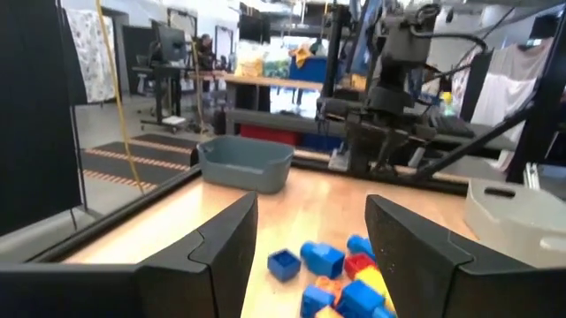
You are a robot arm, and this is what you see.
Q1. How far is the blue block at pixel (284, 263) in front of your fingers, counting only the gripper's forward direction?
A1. 7.8 in

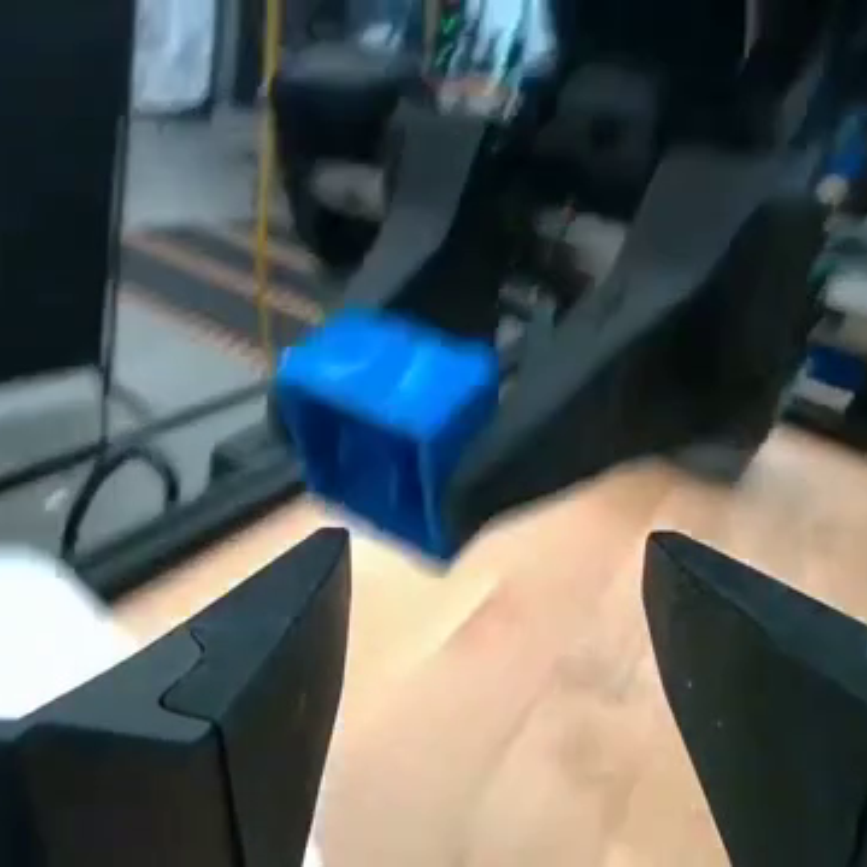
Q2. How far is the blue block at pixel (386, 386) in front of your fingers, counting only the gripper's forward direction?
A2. 0.8 in

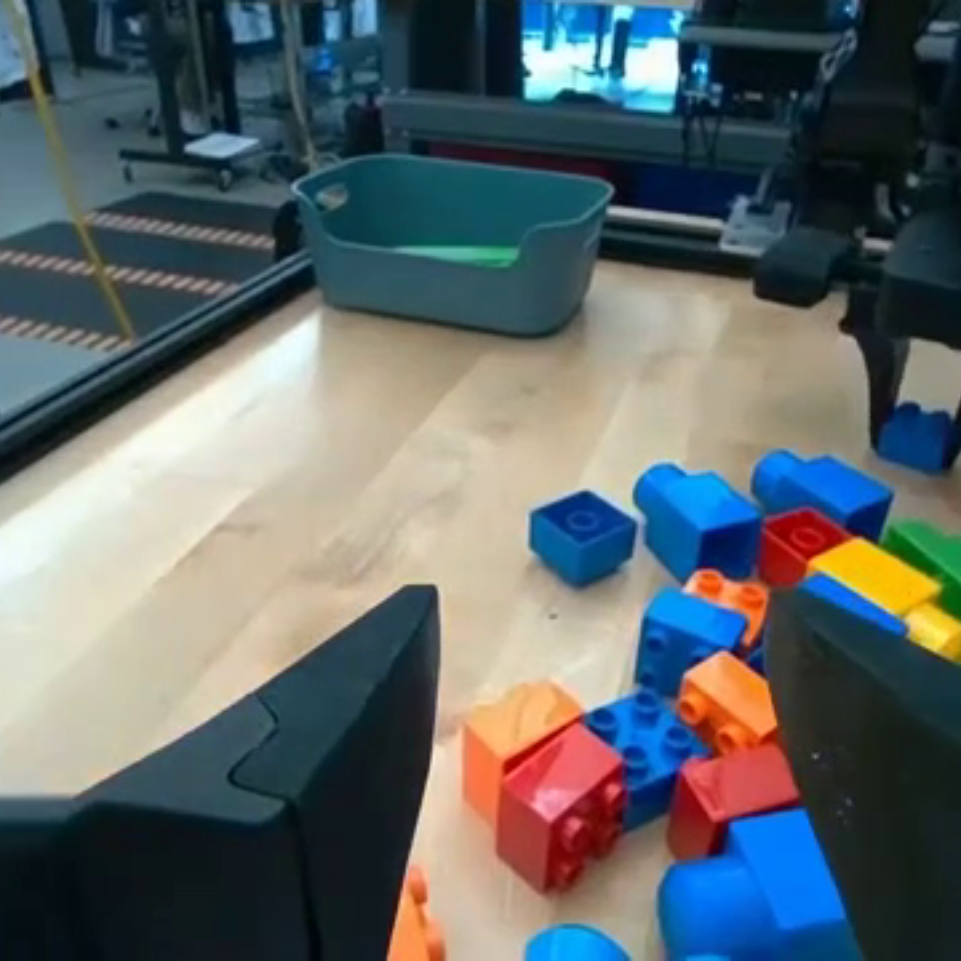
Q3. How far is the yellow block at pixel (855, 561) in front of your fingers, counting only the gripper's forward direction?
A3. 7.6 in

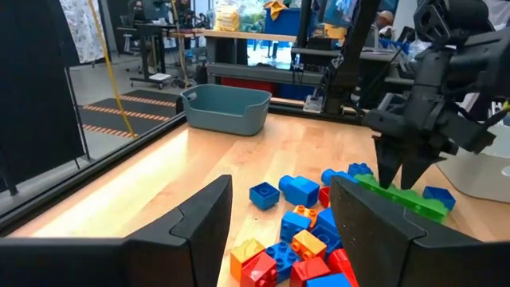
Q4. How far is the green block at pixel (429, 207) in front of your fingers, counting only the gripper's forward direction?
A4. 7.9 in

